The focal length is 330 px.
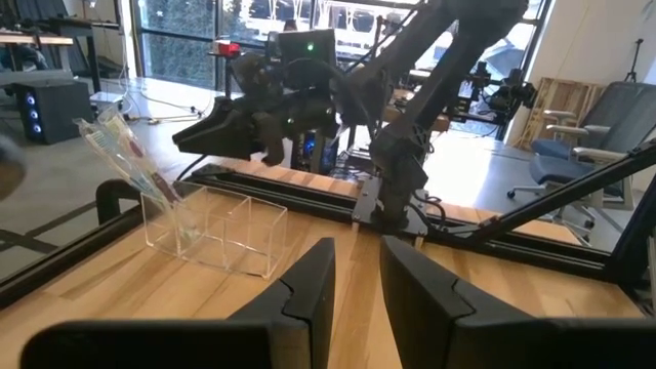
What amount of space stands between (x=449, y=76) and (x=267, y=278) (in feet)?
1.270

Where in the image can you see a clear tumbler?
[221, 231]

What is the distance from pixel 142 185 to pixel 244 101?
6.32 inches

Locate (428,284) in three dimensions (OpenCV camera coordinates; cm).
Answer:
(2.1, 2.1, 7.1)

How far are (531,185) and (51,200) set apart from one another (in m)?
3.987

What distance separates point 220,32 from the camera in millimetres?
4182

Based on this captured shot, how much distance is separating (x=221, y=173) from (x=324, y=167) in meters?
1.683

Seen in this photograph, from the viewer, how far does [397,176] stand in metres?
0.526

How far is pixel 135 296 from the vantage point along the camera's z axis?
36.8cm

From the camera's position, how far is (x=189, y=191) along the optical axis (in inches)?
22.23

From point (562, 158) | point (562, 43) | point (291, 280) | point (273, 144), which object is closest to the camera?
point (291, 280)

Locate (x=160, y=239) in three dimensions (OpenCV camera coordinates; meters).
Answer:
(-0.236, 0.072, 0.458)

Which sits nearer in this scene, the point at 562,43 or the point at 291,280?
the point at 291,280

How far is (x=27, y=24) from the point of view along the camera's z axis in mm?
2882

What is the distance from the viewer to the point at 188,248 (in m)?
0.452

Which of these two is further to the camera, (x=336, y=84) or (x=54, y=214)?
(x=54, y=214)

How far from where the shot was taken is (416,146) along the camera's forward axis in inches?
19.82

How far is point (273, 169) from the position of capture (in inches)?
29.08
